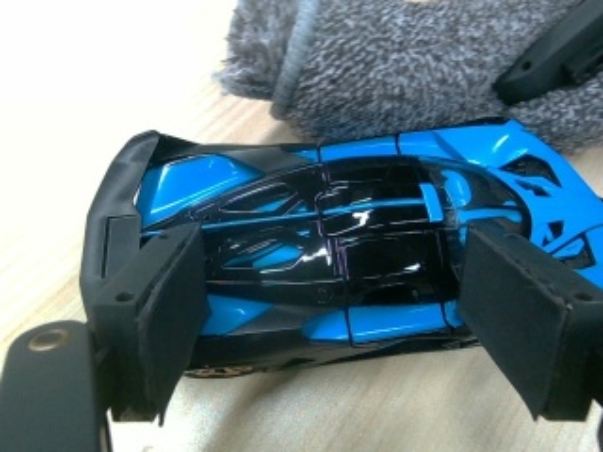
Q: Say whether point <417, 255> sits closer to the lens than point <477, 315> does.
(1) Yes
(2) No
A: (2)
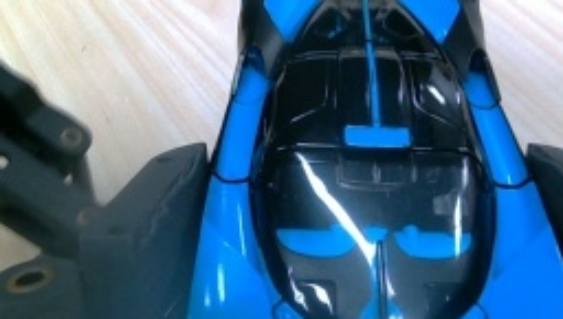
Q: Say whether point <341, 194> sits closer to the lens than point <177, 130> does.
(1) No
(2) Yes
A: (2)
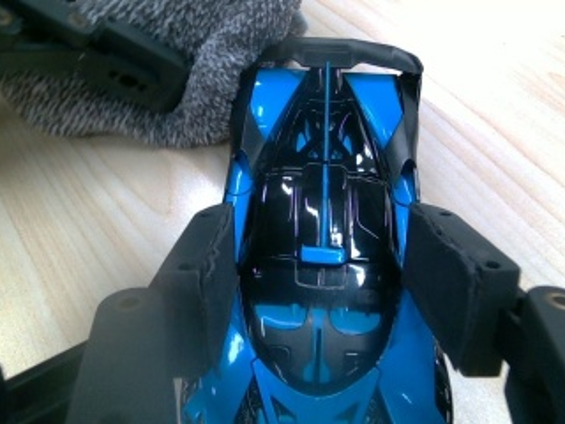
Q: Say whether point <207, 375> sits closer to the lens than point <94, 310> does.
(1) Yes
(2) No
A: (1)
